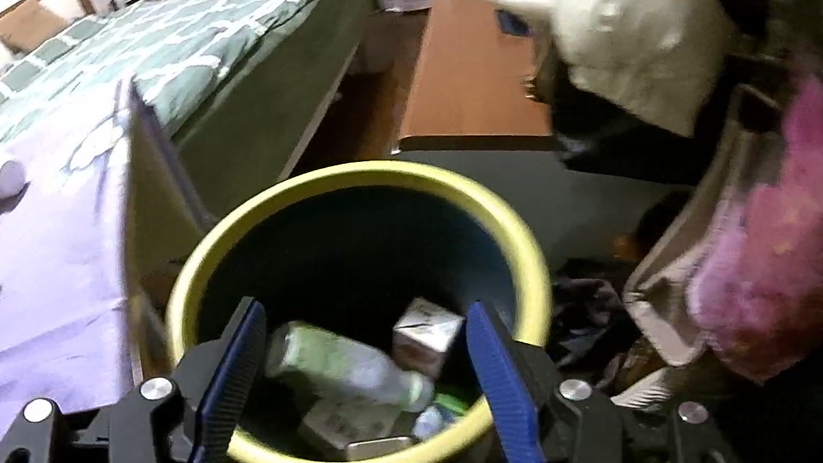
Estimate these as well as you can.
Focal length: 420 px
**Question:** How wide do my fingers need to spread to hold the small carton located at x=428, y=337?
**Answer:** Approx. 5.3 centimeters.

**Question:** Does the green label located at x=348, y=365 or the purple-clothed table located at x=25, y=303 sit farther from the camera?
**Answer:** The green label.

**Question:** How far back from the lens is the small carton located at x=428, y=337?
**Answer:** Approx. 35.3 centimeters.

